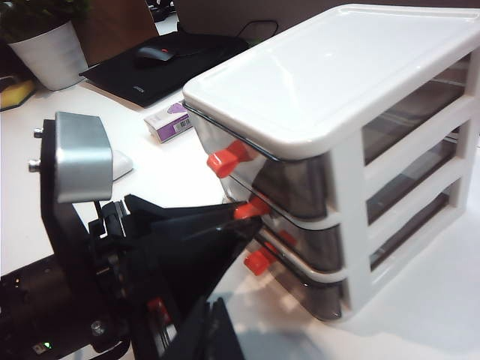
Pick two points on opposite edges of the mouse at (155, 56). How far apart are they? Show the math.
Real size ~ 4.2 cm
Endpoints: (155, 46), (155, 65)
Apparent size = 65 - 46 = 19 px
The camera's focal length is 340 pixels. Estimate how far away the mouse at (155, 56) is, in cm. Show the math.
Distance = focal length * real size / apparent size = 340 * 4.2 / 19 = 75.2 cm
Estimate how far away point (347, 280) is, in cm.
21.8
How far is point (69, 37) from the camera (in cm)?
85.3
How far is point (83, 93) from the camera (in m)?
0.811
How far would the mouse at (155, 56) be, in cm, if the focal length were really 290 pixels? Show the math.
Distance = focal length * real size / apparent size = 290 * 4.2 / 19 = 64.1 cm
